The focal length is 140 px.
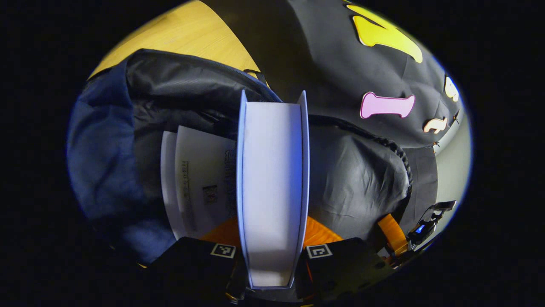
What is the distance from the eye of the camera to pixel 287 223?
82 millimetres

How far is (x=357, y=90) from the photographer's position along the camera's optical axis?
0.328 meters

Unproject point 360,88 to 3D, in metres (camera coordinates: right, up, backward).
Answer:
(0.289, 0.248, -0.317)

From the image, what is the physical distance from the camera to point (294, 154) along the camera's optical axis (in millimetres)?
88

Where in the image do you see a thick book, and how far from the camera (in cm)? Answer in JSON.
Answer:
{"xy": [272, 179], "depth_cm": 8.6}

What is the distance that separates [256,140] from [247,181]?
0.101 ft

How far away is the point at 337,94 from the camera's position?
369mm

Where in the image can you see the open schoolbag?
(102, 144)

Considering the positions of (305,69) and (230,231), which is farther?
(305,69)

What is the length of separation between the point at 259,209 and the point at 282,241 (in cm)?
3.4

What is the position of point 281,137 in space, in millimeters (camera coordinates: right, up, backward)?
(6, 14, -90)

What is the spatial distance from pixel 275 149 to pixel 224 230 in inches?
3.59

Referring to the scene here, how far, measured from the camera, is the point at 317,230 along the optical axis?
0.095 meters

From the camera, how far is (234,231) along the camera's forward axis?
0.097 meters

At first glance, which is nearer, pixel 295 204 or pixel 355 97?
pixel 295 204

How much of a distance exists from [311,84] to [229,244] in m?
0.467

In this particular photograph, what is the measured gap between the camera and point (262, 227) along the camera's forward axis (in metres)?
0.081

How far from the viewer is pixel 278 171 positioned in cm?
8.7
